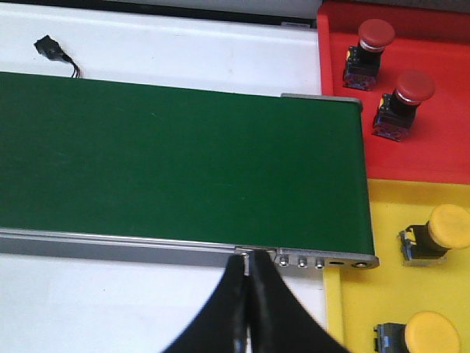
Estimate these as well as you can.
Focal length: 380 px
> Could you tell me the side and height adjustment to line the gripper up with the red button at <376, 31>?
right by 13.0cm, then up by 7.2cm
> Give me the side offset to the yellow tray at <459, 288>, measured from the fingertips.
right by 19.3cm
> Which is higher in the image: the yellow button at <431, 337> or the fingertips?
the fingertips
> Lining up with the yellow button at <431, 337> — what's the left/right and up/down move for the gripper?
right by 12.3cm, then down by 12.4cm
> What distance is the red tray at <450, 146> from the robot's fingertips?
39.4cm
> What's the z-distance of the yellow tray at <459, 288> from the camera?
35.9cm
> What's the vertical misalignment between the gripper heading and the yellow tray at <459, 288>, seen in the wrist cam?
down by 15.1cm
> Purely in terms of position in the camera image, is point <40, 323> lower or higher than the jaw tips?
lower
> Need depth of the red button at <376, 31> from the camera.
40.2cm
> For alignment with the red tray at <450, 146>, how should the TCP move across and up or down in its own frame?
right by 22.3cm, then down by 4.8cm
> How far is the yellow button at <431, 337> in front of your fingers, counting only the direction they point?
11.3cm
